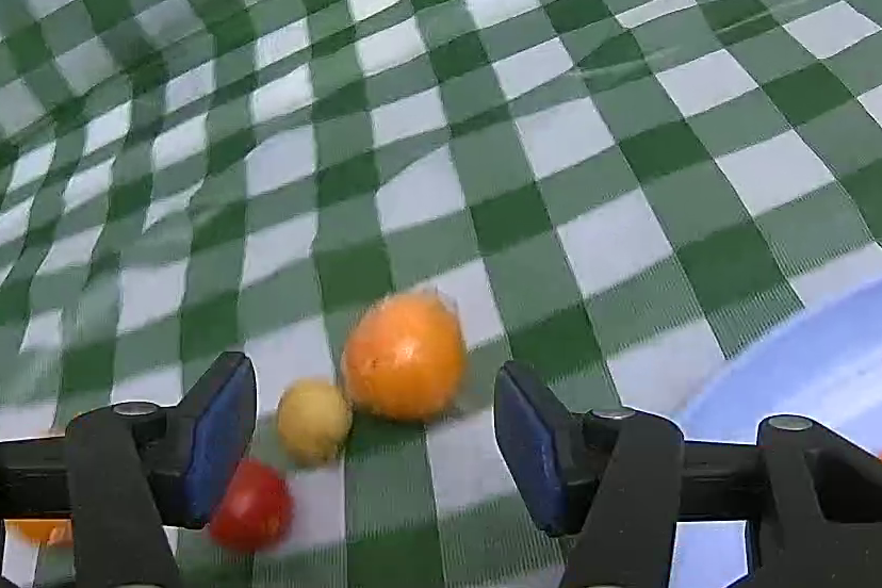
1. Is more or less of the tomato @ (252, 515) found on the photo's left half than on its right half?
A) more B) less
A
2. Suppose the image is rotated 180 degrees. Which of the small tan round fruit @ (312, 418) or the tomato @ (252, 515) would end up nearer the top edge?
A) the small tan round fruit B) the tomato
B
3. If this picture were rotated 180 degrees, would the tomato @ (252, 515) end up to the left or right of the plastic-wrapped orange @ (407, 356)?
A) right B) left
A
